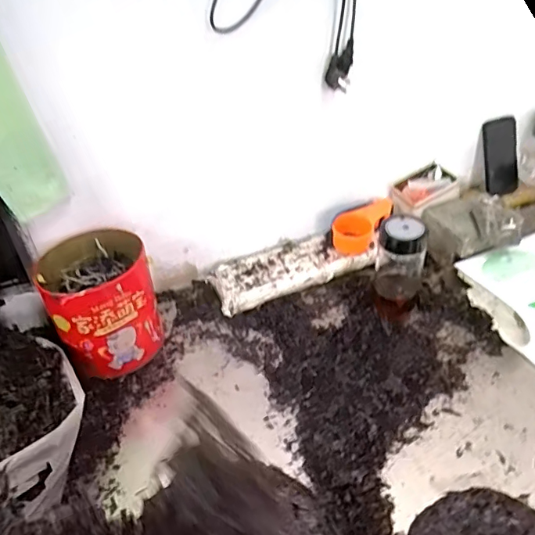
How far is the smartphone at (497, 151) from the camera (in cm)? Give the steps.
Opposite edges: (498, 117), (501, 195)
Real size across the line of sight ≈ 17.4 cm
Size in pixels = sqrt((501 - 498)^2 + (195 - 117)^2) = 78 px
Focal length ≈ 500 px
Distance = focal length * real size / size in pixels = 500 * 17.4 / 78 = 111.5 cm
